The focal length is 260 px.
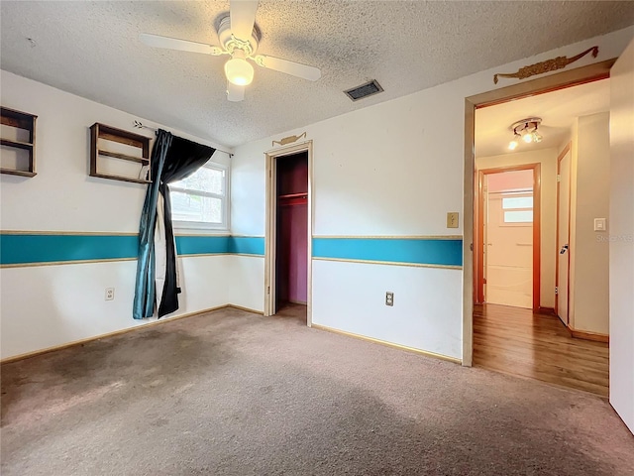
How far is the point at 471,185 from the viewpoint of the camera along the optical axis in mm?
2061

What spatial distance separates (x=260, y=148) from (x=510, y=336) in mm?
3626

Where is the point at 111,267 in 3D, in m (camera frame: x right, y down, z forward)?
(-2.08, 0.30, 2.65)

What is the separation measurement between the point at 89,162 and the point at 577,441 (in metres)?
4.02

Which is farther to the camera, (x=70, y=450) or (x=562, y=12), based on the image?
(x=562, y=12)

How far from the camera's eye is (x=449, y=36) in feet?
5.42

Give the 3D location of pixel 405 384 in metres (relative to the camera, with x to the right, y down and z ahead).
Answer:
(0.60, 0.99, 1.78)

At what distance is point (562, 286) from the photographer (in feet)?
10.8

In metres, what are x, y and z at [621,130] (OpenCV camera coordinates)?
(1.73, -0.61, 1.48)

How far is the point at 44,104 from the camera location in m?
2.23

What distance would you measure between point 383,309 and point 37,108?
3.48 m

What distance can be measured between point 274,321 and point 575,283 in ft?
10.9

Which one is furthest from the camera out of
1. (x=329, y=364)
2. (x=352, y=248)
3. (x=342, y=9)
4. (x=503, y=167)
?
(x=503, y=167)

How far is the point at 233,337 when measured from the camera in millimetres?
2602

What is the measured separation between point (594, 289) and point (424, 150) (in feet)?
7.68

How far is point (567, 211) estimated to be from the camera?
3125 millimetres

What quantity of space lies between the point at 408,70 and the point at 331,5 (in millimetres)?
849

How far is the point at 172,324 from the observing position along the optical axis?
9.80ft

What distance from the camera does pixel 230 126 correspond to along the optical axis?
3.07 m

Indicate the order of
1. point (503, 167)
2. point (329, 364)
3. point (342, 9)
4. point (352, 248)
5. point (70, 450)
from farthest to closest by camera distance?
1. point (503, 167)
2. point (352, 248)
3. point (329, 364)
4. point (342, 9)
5. point (70, 450)

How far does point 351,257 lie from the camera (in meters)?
2.70

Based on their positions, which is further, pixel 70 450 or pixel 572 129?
pixel 572 129

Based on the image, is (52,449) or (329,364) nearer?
(52,449)
